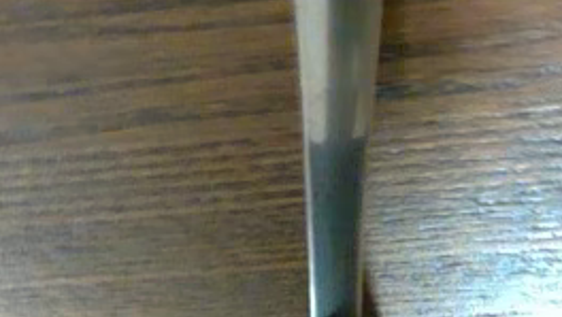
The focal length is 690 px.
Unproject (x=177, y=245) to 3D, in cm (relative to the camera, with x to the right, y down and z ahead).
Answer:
(-1.4, 1.2, 9.5)

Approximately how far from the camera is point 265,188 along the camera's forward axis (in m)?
0.09

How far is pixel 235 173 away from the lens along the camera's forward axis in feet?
0.30

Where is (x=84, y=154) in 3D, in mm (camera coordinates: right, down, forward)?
(-25, -1, 92)

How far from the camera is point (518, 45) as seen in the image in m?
0.08

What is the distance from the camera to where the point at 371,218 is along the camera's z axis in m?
0.09

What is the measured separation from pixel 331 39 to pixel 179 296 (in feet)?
0.14

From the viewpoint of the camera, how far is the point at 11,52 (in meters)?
0.09

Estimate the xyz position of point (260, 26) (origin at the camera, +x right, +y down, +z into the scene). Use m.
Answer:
(-0.002, -0.016, 0.083)

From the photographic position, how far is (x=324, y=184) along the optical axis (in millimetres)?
90

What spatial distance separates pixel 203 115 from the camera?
3.47 inches

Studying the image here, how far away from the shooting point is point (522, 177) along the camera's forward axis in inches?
3.41

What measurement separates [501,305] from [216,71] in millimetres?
50

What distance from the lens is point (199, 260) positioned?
9.6cm

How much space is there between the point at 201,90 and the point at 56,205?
0.085 feet

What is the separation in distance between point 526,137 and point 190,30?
0.04 meters

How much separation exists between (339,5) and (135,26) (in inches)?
0.98
